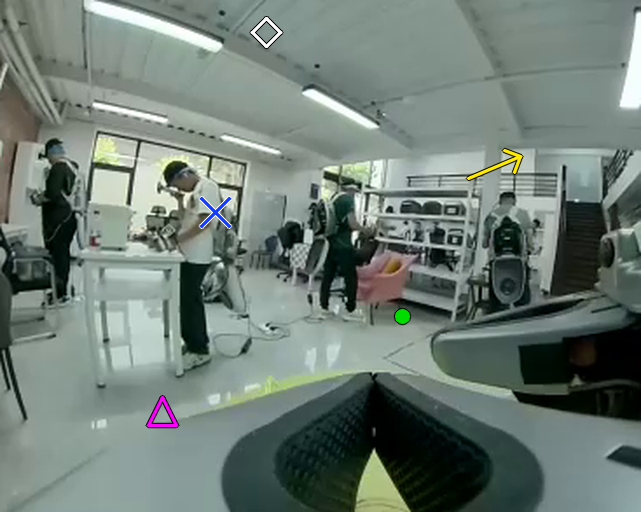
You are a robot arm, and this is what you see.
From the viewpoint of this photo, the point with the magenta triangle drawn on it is 138 centimeters away.
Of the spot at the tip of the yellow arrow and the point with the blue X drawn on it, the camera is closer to the point with the blue X drawn on it.
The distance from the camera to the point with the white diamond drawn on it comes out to 221 centimeters.
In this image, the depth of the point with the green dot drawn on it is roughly 352 centimeters.
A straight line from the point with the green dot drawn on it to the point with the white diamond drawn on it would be 383 centimeters long.
